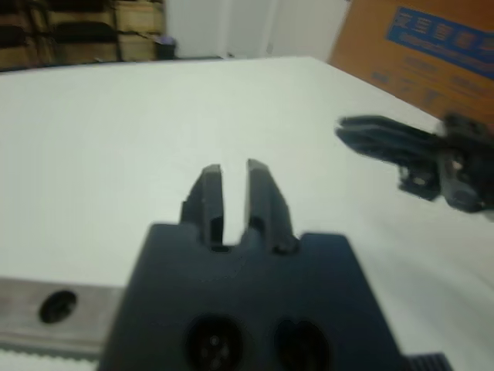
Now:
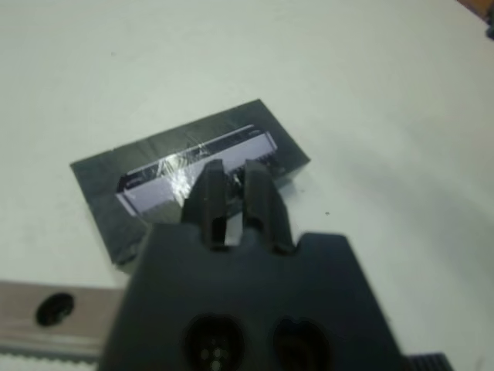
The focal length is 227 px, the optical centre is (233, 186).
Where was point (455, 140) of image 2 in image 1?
[423, 233]
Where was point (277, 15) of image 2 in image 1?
[278, 154]
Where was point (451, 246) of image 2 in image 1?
[430, 320]
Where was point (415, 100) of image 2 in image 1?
[386, 204]
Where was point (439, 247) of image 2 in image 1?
[421, 322]
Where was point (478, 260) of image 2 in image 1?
[454, 329]
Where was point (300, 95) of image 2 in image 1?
[303, 212]
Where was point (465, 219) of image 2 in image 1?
[440, 297]
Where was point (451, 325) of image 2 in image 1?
out of view
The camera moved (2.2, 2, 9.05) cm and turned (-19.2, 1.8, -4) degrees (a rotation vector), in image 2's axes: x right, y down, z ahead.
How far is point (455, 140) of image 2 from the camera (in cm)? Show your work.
Match in image 1: (423, 233)
Lens distortion: small
Without the rotation = (423, 233) rotated by (19.2, -1.8, 4) degrees = (406, 168)
Shift in x = 406 − 455 = -49 px
Pixels from centre = 406 − 233 = 173 px
Depth = (focal length × move right − pixels from centre × move ahead) ÷ shift = (227 × 2.2 − 173 × 9.05) ÷ (-49) = (499.4 − 1565.65) ÷ (-49) = -1066.25 ÷ (-49) = 21.8 cm
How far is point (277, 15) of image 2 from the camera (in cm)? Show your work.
Match in image 1: (278, 154)
Lens distortion: small
Without the rotation = (278, 154) rotated by (19.2, -1.8, 4) degrees = (280, 73)
Shift in y = 73 − 15 = 58 px
Pixels from centre = 73 − 186 = -113 px
Depth = (focal length × move down − pixels from centre × move ahead) ÷ shift = (227 × 2 − (-113) × 9.05) ÷ 58 = (454 − (-1022.65)) ÷ 58 = 1476.65 ÷ 58 = 25.5 cm
